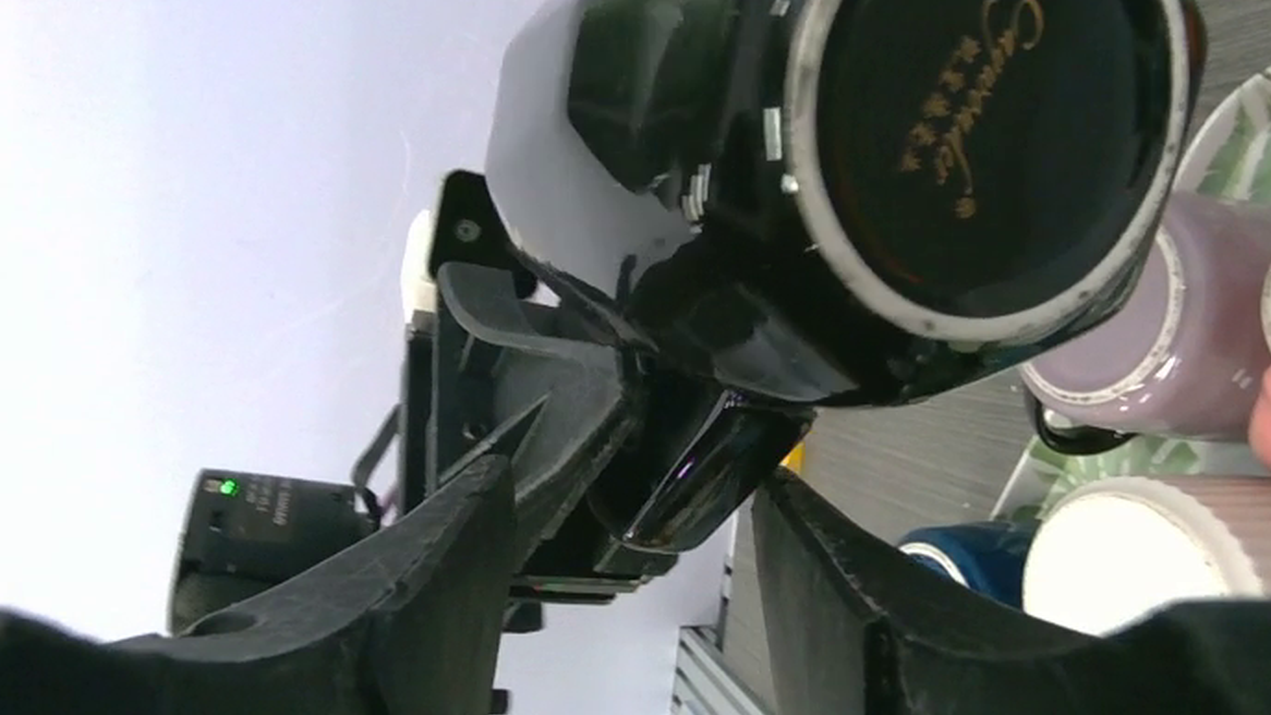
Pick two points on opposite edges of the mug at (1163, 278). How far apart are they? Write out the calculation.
Real size ≈ 8.1 cm
Endpoints: (1132, 433), (1182, 191)
Apparent size = √((1182 - 1132)² + (433 - 191)²) = 247 px
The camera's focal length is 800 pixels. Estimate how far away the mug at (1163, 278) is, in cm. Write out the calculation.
Distance from the camera = focal length · real size / apparent size = 800 · 8.1 / 247 = 26.2 cm
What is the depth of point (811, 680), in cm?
9.4
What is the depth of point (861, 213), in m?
0.08
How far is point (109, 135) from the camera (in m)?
0.58
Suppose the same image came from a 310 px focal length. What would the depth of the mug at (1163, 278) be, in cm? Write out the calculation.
Distance from the camera = focal length · real size / apparent size = 310 · 8.1 / 247 = 10.2 cm
